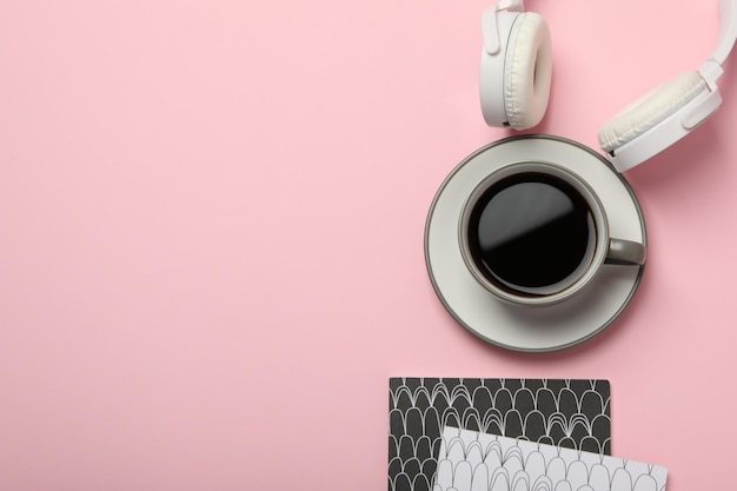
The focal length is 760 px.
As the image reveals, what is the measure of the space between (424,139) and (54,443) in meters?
0.60

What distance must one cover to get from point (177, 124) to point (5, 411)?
0.43 m

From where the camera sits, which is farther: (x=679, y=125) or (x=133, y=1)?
(x=133, y=1)

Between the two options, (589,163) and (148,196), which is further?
(148,196)

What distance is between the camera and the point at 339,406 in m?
0.87

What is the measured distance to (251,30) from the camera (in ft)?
2.93

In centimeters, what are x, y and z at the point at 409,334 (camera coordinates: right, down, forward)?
(5, 10, 85)

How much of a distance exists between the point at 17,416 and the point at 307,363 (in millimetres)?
396

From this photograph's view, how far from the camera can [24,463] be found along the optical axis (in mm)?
972

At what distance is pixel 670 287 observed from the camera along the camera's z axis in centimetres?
79

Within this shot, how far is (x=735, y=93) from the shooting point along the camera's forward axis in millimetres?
775

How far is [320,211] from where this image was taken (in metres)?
0.88

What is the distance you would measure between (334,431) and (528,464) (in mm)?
219

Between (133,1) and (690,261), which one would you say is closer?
(690,261)

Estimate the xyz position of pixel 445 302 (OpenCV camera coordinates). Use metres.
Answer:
(0.08, 0.06, 0.80)

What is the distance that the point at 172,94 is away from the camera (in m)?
0.92

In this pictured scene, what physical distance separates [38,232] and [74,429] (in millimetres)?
250

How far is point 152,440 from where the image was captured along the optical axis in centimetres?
93

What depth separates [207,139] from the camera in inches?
35.8

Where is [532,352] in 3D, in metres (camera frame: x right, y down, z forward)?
(0.17, 0.11, 0.78)

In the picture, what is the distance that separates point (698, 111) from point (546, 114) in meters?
0.17
